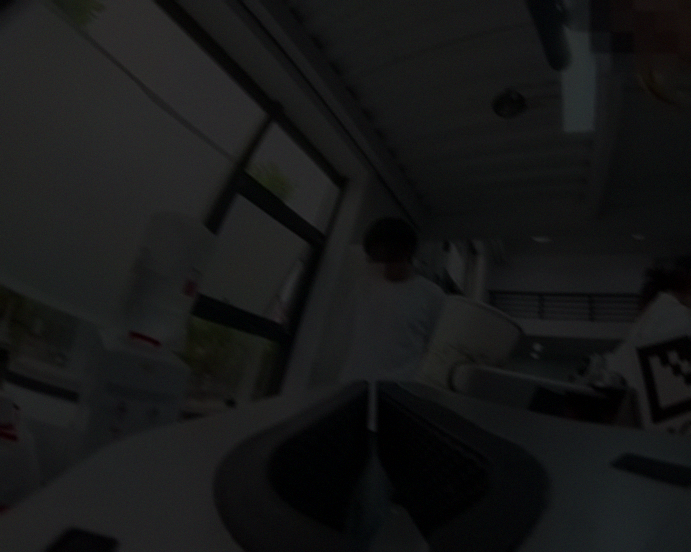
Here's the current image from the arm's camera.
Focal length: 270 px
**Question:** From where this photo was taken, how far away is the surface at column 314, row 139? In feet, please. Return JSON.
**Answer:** {"value_ft": 6.7}

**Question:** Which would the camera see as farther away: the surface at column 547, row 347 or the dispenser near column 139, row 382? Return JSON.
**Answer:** {"value": "surface at column 547, row 347"}

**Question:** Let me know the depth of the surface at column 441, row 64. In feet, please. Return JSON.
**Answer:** {"value_ft": 4.6}

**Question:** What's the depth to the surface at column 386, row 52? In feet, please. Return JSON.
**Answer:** {"value_ft": 4.7}

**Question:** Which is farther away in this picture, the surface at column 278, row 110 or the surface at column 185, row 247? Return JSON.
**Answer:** {"value": "surface at column 278, row 110"}

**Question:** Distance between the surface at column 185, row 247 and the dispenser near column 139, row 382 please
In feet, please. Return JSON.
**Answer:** {"value_ft": 1.5}

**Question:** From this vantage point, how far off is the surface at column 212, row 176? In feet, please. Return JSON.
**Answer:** {"value_ft": 5.1}

